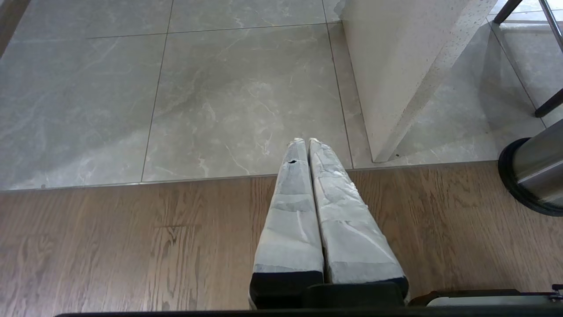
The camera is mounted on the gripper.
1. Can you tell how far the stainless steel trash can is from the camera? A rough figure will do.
~727 mm
